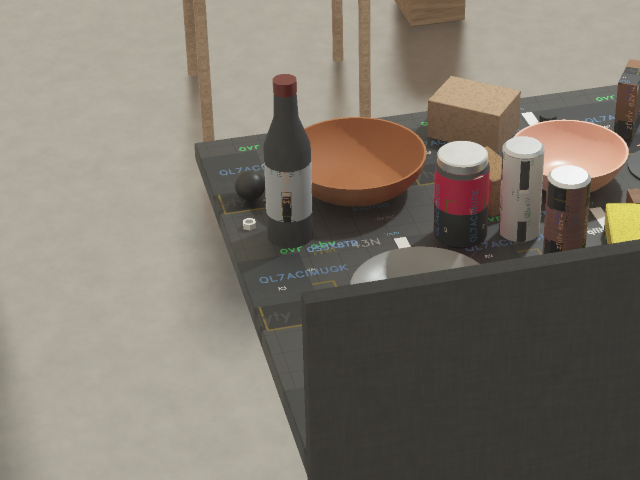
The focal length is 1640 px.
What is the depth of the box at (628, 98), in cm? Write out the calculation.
Physical size ≈ 11.2 cm
Edge pixels: (625, 138), (632, 60)
Apparent size = √((632 − 625)² + (138 − 60)²) = 78 px
Distance from the camera = focal length × physical size ÷ apparent size = 1640 × 11.2 ÷ 78 = 235.5 cm
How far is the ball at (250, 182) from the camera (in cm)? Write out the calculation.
Physical size ≈ 4.0 cm
Edge pixels: (250, 170), (250, 200)
Apparent size = 200 − 170 = 30 px
Distance from the camera = focal length × physical size ÷ apparent size = 1640 × 4.0 ÷ 30 = 218.7 cm
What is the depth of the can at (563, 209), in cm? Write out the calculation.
Physical size ≈ 5.2 cm
Edge pixels: (545, 208), (588, 211)
Apparent size = √((588 − 545)² + (211 − 208)²) = 43 px
Distance from the camera = focal length × physical size ÷ apparent size = 1640 × 5.2 ÷ 43 = 198.3 cm
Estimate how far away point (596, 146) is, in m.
2.277
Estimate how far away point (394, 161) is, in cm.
227.8
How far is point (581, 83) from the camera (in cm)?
415.1
